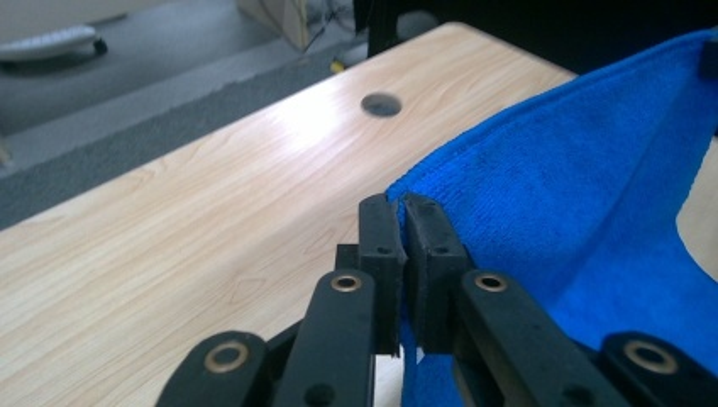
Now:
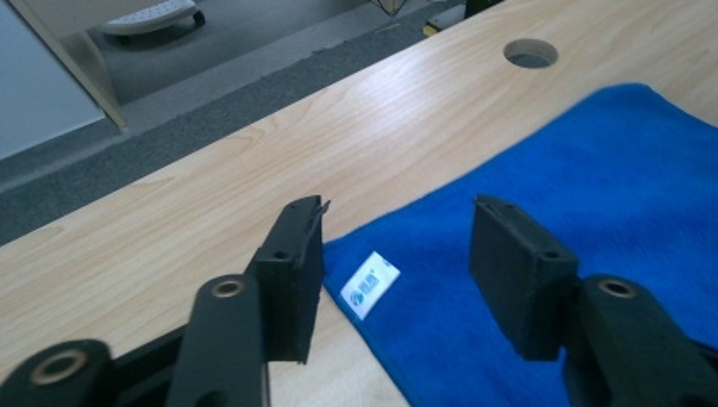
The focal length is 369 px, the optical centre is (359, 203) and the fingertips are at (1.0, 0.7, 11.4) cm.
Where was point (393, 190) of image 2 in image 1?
[263, 219]
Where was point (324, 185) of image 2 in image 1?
[205, 217]
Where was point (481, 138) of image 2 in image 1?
[336, 174]
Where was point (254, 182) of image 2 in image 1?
[143, 217]
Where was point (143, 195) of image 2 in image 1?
[31, 234]
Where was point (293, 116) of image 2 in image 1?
[182, 157]
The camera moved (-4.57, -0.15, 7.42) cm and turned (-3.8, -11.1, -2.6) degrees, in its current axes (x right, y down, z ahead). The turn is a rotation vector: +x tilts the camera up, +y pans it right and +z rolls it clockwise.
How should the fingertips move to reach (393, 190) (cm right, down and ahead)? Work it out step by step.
In image 1: (263, 219)
Lens distortion: small
Corrected for the turn = (263, 219) rotated by (3.8, 11.1, 2.6) degrees = (337, 192)
Parallax in x = 337 - 393 = -56 px
Pixels from centre = 337 - 359 = -22 px
Depth = (focal length * move right - pixels from centre * move ahead) / parallax = (369 * (-4.57) - (-22) * 7.42) / (-56) = (-1686.33 - (-163.24)) / (-56) = -1523.09 / (-56) = 27.2 cm
Right of the camera = (x - centre x) * depth / focal length = (393 - 359) * 27.2 / 369 = 2.5 cm
Down from the camera = (y - centre y) * depth / focal length = (190 - 203) * 27.2 / 369 = -1.0 cm
Offset = (right, down, depth) - fingertips = (2.5, -1.0, 27.2) - (1.0, 0.7, 11.4) = (1.5, -1.7, 15.8) cm
Would closing now pinch that exact spot? no
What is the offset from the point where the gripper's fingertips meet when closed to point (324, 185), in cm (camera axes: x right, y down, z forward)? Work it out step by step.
In image 1: (205, 217)
Lens distortion: small
Corrected for the turn = (205, 217) rotated by (3.8, 11.1, 2.6) degrees = (284, 187)
Parallax in x = 284 - 324 = -40 px
Pixels from centre = 284 - 359 = -75 px
Depth = (focal length * move right - pixels from centre * move ahead) / parallax = (369 * (-4.57) - (-75) * 7.42) / (-40) = (-1686.33 - (-556.5)) / (-40) = -1129.83 / (-40) = 28.2 cm
Right of the camera = (x - centre x) * depth / focal length = (324 - 359) * 28.2 / 369 = -2.7 cm
Down from the camera = (y - centre y) * depth / focal length = (185 - 203) * 28.2 / 369 = -1.4 cm
Offset = (right, down, depth) - fingertips = (-2.7, -1.4, 28.2) - (1.0, 0.7, 11.4) = (-3.7, -2.1, 16.8) cm
Would closing now pinch that exact spot? no
